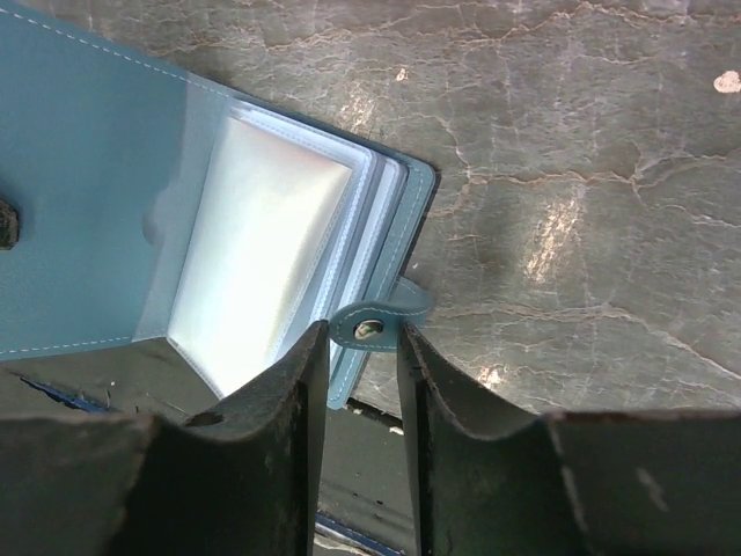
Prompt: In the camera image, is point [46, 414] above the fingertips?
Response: no

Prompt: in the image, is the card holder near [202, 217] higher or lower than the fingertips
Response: higher

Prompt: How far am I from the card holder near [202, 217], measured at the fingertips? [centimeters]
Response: 8.3

